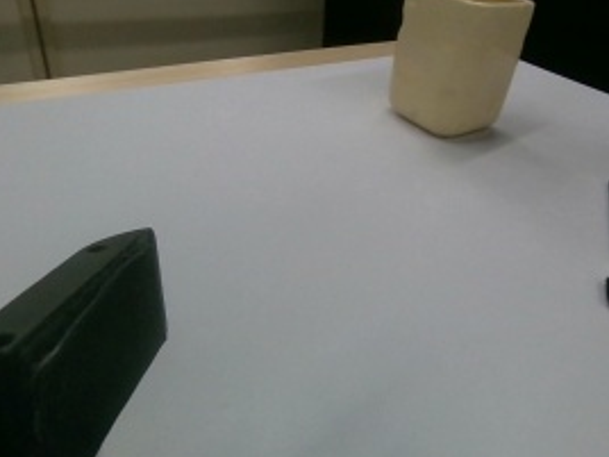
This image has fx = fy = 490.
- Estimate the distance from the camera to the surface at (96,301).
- The depth is 0.070 meters.
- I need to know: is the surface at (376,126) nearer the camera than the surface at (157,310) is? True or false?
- False.
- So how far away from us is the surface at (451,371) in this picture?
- 0.212 meters, roughly.
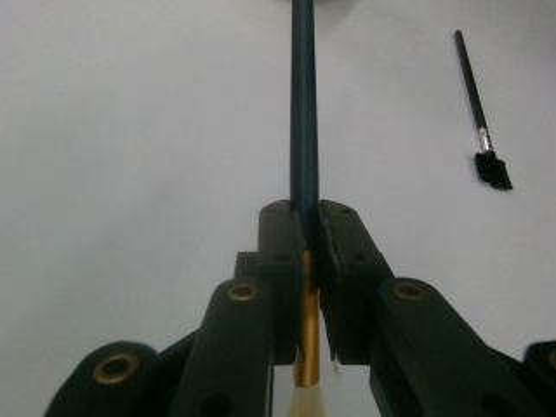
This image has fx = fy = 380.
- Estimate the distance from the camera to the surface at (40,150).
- The depth is 0.194 meters.
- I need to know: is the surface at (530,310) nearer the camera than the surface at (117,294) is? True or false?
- False.
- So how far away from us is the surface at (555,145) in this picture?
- 0.286 meters, roughly.
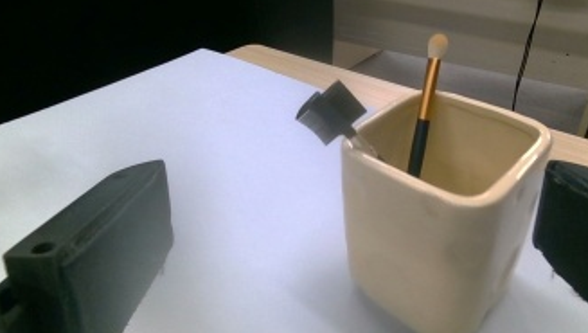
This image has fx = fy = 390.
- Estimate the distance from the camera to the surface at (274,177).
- The depth is 0.355 meters.
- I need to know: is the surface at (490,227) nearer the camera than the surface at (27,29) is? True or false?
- True.
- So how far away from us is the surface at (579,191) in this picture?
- 0.069 meters, roughly.
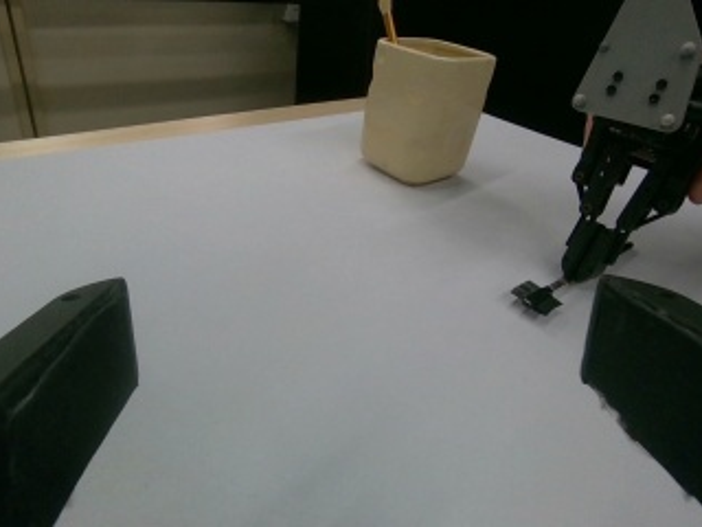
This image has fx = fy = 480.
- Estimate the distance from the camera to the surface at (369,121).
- The depth is 0.431 meters.
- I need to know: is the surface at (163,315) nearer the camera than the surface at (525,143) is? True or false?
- True.
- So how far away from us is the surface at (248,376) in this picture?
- 0.220 meters, roughly.
